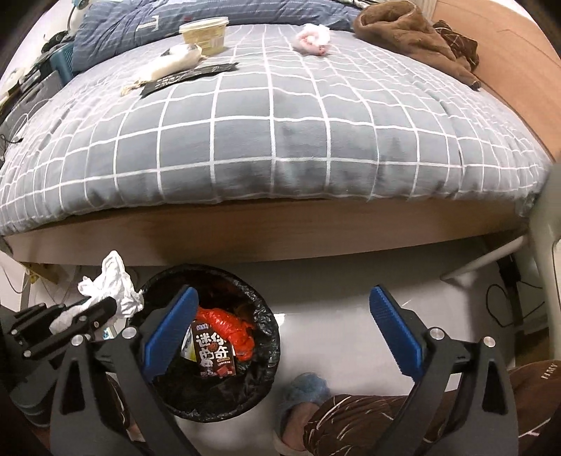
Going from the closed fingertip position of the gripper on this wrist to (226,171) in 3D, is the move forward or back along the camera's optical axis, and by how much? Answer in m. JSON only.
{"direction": "forward", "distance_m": 0.035}

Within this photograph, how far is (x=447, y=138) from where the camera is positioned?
0.178 metres

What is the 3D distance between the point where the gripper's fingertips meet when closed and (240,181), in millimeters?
95

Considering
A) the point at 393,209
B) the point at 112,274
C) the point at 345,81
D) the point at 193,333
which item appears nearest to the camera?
the point at 112,274

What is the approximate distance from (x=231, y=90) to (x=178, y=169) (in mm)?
87

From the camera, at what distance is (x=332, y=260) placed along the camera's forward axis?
2.120 feet

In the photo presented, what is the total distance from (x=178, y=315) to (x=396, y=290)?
670 millimetres

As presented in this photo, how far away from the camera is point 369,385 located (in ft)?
1.499

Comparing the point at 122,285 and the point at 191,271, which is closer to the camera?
the point at 122,285

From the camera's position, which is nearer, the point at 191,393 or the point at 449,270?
the point at 191,393

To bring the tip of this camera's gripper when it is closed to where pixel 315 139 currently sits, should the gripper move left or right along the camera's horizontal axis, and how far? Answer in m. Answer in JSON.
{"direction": "right", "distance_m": 0.023}

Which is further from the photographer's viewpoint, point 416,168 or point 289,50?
point 289,50

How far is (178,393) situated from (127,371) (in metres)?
0.376

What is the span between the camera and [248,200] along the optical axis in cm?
22.4

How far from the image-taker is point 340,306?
57.6cm

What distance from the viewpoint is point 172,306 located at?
85 millimetres

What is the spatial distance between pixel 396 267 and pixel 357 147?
592 millimetres

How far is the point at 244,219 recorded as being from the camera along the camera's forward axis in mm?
252

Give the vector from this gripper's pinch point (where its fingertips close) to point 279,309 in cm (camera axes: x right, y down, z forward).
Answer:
(-1.8, 18.7, 43.8)

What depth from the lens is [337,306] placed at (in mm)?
577

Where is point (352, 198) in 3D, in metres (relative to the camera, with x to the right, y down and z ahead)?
(0.065, -0.030, 0.203)

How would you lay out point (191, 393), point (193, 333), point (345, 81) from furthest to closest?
point (193, 333), point (191, 393), point (345, 81)

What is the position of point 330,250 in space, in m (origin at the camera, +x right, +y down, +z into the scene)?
(0.076, 0.038, 0.363)

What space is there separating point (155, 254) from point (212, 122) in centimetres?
26.1

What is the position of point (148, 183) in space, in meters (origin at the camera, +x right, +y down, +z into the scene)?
(-0.120, -0.039, 0.158)

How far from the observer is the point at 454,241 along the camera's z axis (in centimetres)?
69.7

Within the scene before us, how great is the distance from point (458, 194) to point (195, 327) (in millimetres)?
561
